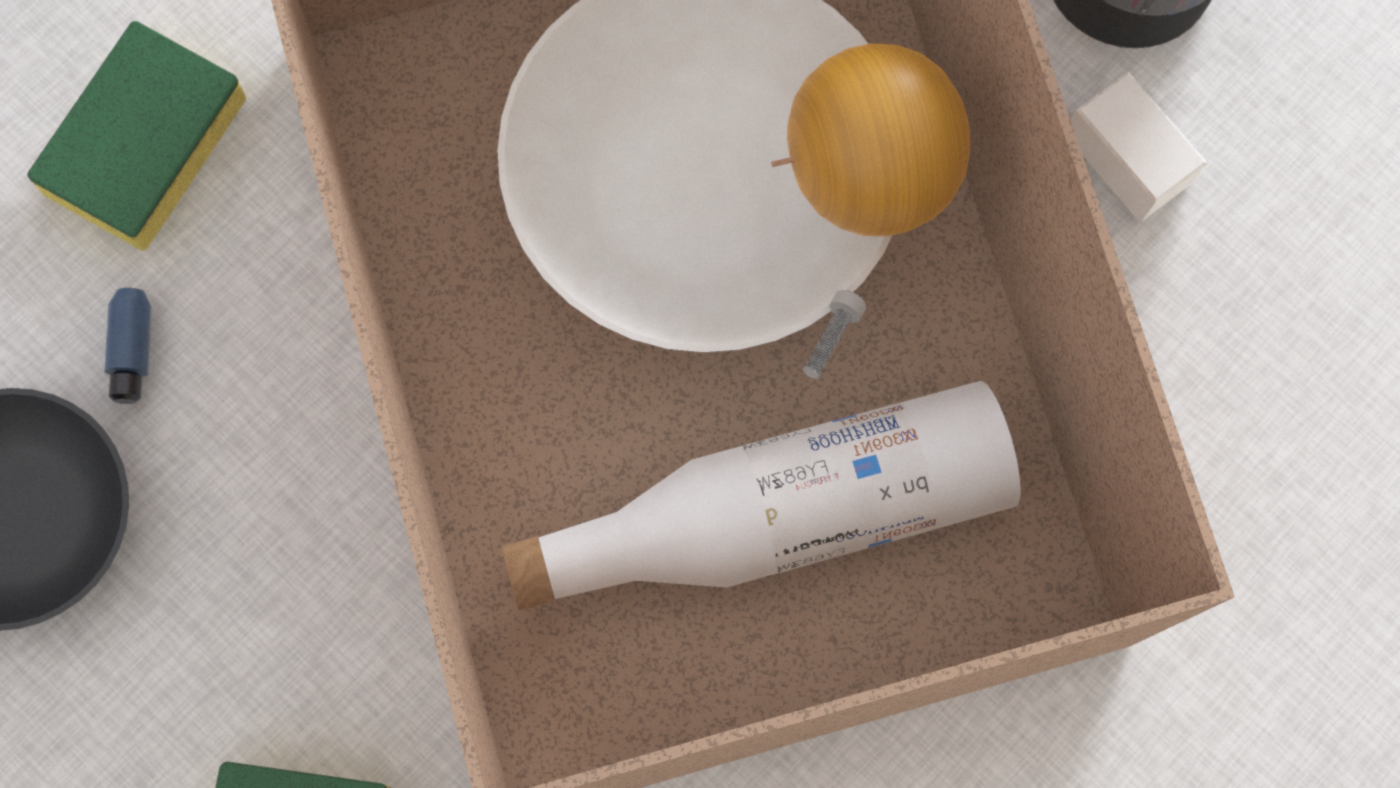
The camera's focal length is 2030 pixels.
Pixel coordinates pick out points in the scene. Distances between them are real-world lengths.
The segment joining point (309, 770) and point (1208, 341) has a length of 47.1 centimeters.
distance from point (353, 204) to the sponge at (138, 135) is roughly 10.6 centimeters
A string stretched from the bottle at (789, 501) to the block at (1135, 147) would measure 24.8 centimeters.
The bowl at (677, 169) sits 98.9 centimeters from the camera.
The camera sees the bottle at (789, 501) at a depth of 89.5 centimeters.
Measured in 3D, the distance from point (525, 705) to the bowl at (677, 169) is 26.8 centimeters.
